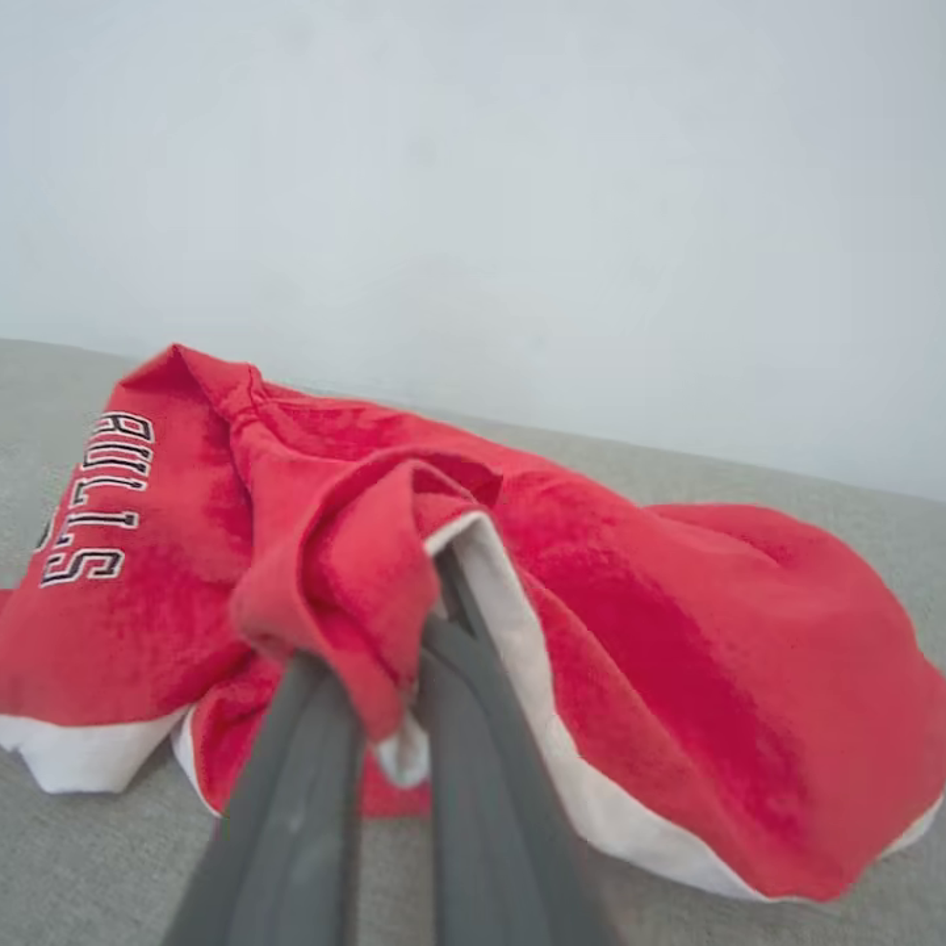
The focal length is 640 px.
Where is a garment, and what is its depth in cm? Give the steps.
Location: (737, 700)
Edges: (38, 547), (941, 795)
Size in pixels = √((941 − 38)² + (795 − 547)²) = 936 px
Actual size ≈ 26.2 cm
Distance from the camera = focal length × actual size ÷ size in pixels = 640 × 26.2 ÷ 936 = 17.9 cm
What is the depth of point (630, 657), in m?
0.175
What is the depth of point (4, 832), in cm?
18.2
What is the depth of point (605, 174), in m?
0.454
